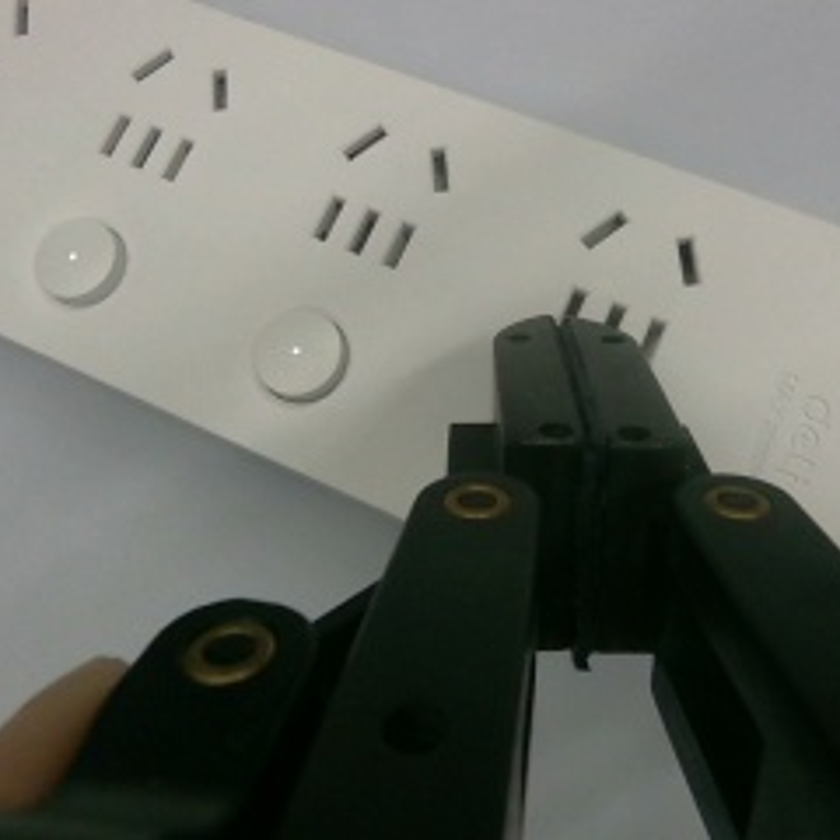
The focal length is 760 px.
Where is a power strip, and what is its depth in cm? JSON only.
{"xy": [197, 264], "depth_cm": 12.5}
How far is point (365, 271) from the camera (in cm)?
12.2
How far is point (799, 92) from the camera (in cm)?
15.6
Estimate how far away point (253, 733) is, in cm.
5.4
